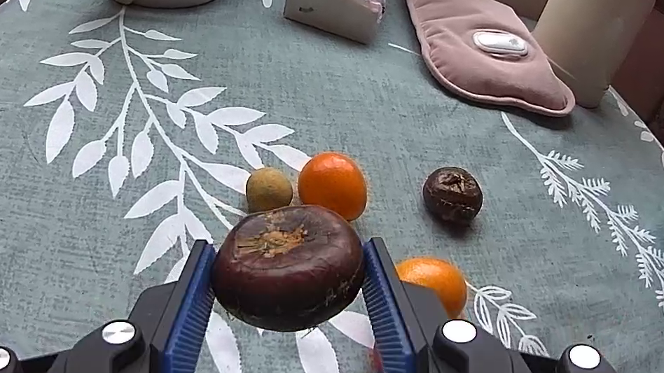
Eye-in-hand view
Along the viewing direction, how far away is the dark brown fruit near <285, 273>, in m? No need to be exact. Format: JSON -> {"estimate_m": 0.10}
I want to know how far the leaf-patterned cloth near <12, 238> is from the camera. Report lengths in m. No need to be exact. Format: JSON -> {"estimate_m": 0.19}
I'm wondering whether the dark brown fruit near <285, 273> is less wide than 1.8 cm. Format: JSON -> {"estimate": false}
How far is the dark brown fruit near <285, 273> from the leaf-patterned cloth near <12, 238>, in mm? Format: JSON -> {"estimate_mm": 168}
